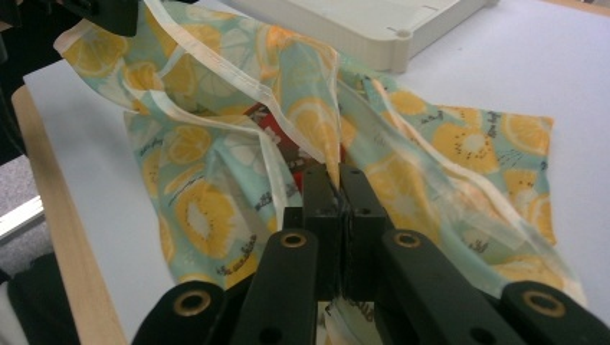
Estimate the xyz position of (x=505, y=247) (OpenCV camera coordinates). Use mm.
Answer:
(99, 37, 153)

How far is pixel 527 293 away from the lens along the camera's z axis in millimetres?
56

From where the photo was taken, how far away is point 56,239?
253 millimetres

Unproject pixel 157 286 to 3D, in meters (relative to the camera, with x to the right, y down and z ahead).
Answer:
(-0.098, 0.077, 0.208)

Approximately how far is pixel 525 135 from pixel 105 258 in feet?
1.018

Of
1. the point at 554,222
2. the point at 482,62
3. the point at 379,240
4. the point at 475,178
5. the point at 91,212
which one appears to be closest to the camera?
the point at 379,240

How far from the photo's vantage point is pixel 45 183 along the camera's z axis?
0.289m

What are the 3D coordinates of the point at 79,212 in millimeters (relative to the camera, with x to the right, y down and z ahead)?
(-185, 33, 256)

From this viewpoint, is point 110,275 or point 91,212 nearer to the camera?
point 110,275

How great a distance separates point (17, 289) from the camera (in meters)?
0.323

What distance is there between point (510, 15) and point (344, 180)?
0.367 meters

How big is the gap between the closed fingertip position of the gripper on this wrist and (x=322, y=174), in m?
0.014

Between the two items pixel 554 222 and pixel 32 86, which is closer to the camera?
pixel 554 222

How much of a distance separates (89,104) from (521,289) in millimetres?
410

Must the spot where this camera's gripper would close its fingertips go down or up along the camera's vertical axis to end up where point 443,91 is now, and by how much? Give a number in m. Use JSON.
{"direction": "up", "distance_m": 0.079}

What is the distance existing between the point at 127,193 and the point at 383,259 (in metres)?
0.251

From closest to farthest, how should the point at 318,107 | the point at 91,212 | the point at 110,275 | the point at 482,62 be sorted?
1. the point at 318,107
2. the point at 110,275
3. the point at 91,212
4. the point at 482,62

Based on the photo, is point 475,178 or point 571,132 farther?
point 571,132

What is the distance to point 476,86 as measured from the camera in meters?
0.278

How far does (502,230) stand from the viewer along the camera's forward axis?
0.507ft

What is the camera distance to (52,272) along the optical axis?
13.10 inches

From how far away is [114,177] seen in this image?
27.0 cm

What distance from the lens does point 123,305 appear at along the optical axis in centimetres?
20.3

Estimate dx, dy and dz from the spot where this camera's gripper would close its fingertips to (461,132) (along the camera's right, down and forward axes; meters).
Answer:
(0.094, -0.032, 0.092)

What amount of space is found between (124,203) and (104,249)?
0.129 feet

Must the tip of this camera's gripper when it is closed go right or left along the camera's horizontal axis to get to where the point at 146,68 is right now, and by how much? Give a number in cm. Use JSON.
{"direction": "left", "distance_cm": 11.1}
